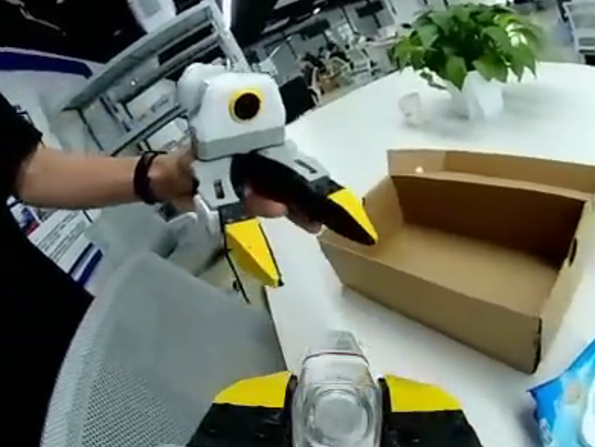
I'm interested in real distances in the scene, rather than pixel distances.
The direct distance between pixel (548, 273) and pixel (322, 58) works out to 6.082 m.
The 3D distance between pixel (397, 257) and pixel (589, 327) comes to 0.279 m.
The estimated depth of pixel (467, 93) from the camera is 0.654 m.
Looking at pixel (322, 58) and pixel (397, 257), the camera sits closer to pixel (397, 257).
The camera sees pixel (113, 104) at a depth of 3.078 m.
